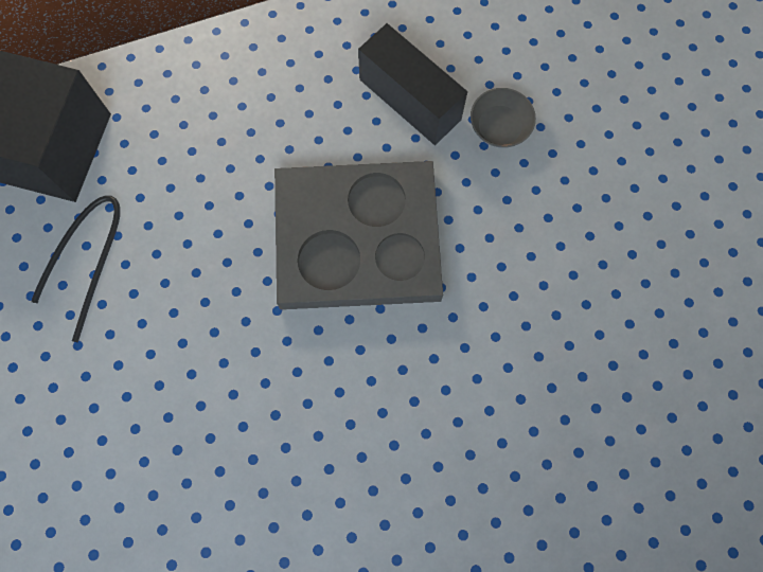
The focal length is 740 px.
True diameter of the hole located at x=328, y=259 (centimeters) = 5.4
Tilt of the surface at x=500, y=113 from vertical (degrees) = 90
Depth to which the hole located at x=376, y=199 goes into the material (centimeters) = 0.8
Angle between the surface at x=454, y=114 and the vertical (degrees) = 0
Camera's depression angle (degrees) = 75
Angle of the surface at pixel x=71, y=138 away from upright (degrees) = 0
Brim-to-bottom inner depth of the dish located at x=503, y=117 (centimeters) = 1.6
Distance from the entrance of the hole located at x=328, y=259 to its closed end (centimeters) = 1.0
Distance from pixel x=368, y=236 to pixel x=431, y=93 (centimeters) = 13.6
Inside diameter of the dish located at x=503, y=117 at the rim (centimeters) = 5.6
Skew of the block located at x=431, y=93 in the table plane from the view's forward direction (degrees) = 46
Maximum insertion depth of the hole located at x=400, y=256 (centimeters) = 0.5
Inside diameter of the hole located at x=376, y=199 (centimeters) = 5.1
